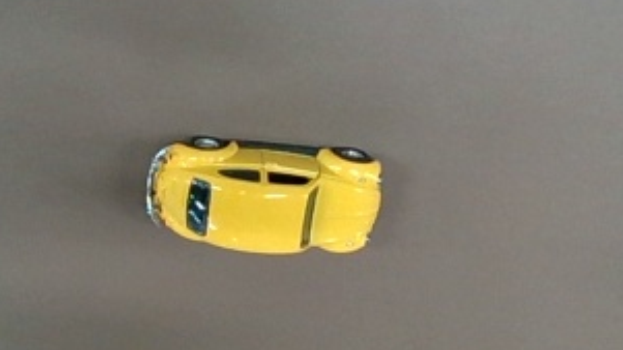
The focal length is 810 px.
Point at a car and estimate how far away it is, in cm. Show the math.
Location: (263, 199)
Edge pixels: (145, 189), (380, 206)
Size in the image = sqrt((380 - 145)^2 + (206 - 189)^2) = 236 px
Actual size: about 11.0 cm
Depth = focal length * actual size / size in the image = 810 * 11.0 / 236 = 37.8 cm
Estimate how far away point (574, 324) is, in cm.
43.3
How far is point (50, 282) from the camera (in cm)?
39.5
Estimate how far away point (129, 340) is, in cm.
41.0
